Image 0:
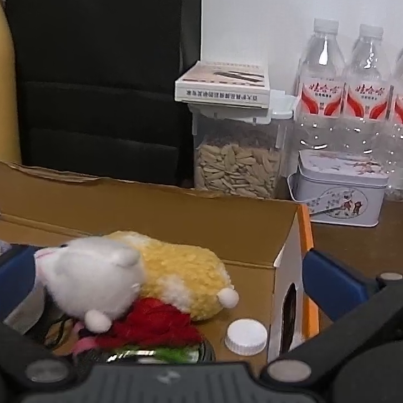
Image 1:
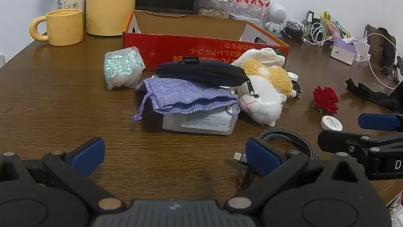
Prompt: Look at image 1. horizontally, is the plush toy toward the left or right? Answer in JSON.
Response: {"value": "right"}

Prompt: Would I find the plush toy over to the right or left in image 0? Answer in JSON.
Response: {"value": "left"}

